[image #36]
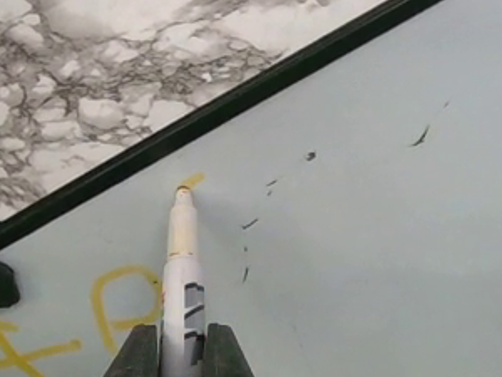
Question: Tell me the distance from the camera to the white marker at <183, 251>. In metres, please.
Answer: Around 0.161 m

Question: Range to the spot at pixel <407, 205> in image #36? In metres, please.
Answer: Around 0.194 m

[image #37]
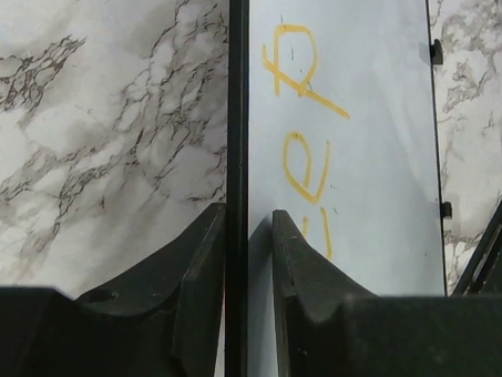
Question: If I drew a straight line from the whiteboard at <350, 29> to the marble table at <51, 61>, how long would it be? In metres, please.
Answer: Around 0.197 m

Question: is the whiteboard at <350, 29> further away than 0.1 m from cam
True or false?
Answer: True

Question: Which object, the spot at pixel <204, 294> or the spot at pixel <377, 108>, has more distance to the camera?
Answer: The spot at pixel <377, 108>

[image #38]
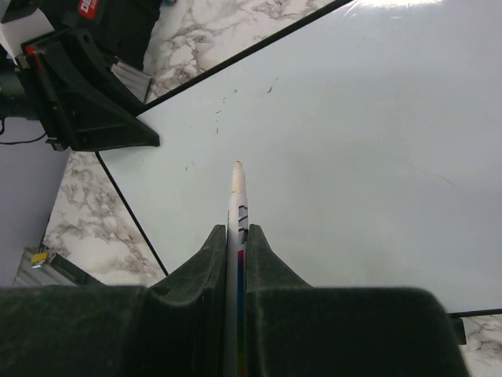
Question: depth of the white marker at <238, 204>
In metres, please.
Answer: Around 0.152 m

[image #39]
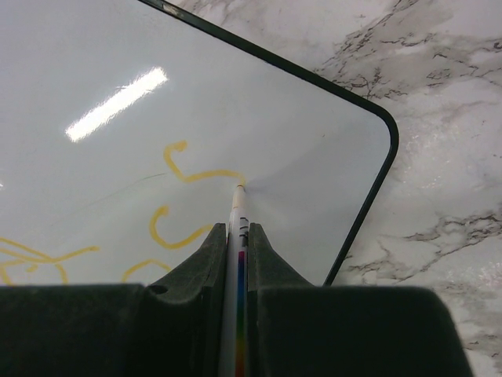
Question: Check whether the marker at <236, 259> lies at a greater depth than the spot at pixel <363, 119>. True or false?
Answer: False

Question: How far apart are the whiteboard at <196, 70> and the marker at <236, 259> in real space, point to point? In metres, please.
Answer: Around 0.106 m

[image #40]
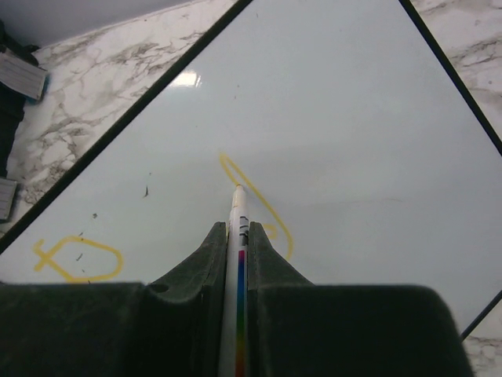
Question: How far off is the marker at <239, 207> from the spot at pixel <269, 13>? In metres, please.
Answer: Around 0.111 m

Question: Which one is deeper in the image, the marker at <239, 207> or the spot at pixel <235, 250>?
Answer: The marker at <239, 207>

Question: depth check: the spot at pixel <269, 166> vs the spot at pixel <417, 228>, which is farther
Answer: The spot at pixel <417, 228>

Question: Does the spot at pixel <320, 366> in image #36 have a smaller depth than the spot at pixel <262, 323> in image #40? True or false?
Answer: False

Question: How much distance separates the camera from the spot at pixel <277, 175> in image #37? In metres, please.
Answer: Around 0.159 m

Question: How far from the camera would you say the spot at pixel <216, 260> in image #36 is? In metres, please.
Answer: Around 0.196 m

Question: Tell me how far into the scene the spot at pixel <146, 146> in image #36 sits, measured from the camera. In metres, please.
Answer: Around 0.178 m

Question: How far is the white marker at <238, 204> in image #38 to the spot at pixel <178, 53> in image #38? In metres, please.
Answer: Around 0.529 m

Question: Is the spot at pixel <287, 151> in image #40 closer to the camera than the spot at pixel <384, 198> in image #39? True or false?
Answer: True

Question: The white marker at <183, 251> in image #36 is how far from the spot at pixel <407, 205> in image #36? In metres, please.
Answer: Around 0.071 m

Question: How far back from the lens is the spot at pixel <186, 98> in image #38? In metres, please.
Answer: Around 0.297 m

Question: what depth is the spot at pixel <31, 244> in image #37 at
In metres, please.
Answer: Around 0.276 m

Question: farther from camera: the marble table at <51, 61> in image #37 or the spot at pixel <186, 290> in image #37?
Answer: The marble table at <51, 61> in image #37

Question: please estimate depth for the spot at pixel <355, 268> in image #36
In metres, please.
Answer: Around 0.203 m

